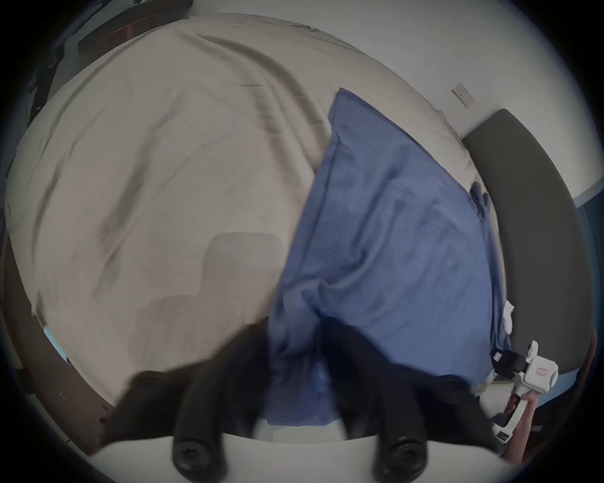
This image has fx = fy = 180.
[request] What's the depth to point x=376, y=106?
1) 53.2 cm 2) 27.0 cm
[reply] 2
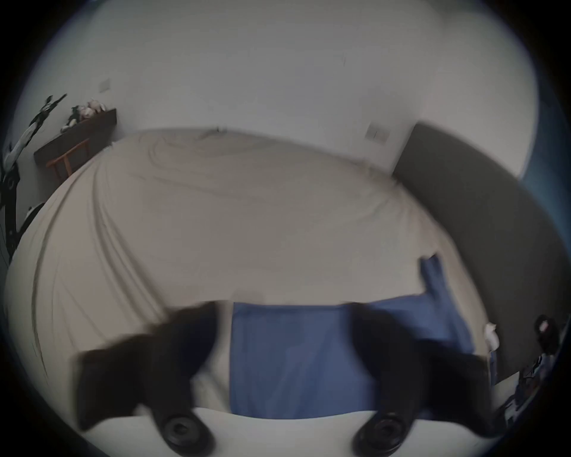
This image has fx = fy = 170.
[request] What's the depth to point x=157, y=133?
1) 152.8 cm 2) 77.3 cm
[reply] 2
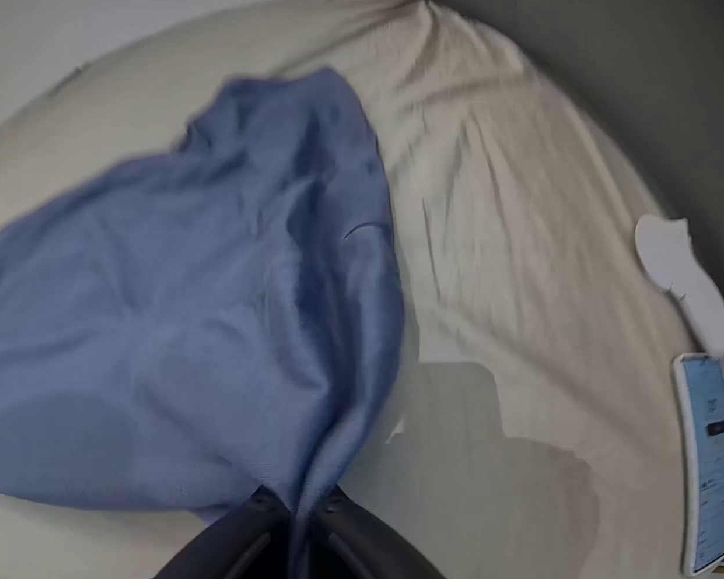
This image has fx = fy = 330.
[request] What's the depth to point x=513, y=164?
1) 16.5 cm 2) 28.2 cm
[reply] 2
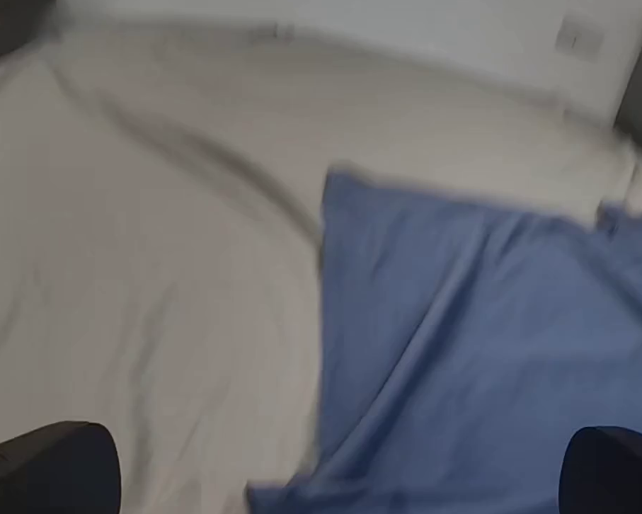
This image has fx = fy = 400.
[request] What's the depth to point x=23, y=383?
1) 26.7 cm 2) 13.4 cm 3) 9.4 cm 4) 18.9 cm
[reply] 1
